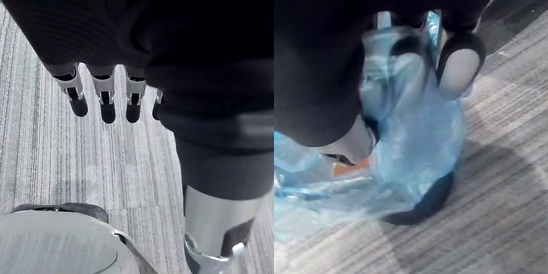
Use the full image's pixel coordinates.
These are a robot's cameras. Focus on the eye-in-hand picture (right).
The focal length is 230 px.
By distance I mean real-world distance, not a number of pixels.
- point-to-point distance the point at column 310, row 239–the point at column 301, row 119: 45.2 centimetres
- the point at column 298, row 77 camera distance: 4.8 centimetres
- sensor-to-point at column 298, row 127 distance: 6.7 centimetres
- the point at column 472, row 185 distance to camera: 40.7 centimetres
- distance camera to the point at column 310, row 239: 42.8 centimetres
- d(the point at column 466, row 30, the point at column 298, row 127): 7.1 centimetres
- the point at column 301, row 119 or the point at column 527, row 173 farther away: the point at column 527, row 173
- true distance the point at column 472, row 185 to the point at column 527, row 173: 8.5 centimetres
